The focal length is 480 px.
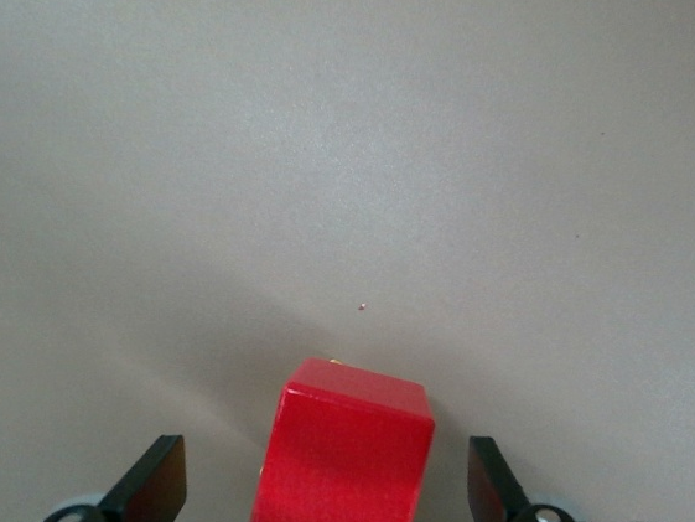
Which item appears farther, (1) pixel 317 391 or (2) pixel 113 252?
(2) pixel 113 252

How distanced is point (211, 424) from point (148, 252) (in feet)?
0.32

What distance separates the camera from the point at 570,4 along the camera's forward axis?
0.791 ft

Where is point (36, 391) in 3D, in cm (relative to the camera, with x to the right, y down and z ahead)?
(-16.6, 7.0, 25.8)

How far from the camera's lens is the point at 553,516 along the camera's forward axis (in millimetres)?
102

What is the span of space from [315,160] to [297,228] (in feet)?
0.12

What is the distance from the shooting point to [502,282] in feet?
0.80

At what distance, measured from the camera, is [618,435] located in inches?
9.43

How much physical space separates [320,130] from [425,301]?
10.3 cm

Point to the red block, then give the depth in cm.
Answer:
(343,475), 16.0 cm

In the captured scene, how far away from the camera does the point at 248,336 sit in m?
0.25

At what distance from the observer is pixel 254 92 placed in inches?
9.89

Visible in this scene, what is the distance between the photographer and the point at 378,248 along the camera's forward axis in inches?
9.73

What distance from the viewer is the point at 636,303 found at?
23.9cm

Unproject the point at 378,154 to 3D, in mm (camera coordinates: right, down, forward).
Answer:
(16, -55, 247)

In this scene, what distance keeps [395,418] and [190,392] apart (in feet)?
0.45
